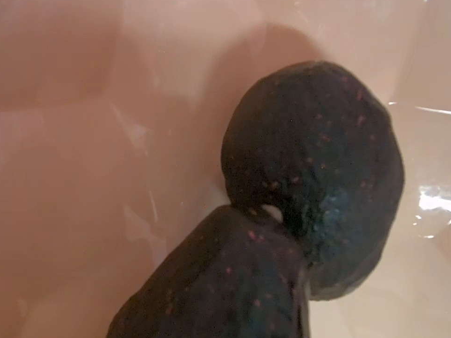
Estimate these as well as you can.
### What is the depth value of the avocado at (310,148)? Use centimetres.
I'd say 9.8 centimetres.

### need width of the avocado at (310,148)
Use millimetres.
It measures about 68 millimetres.

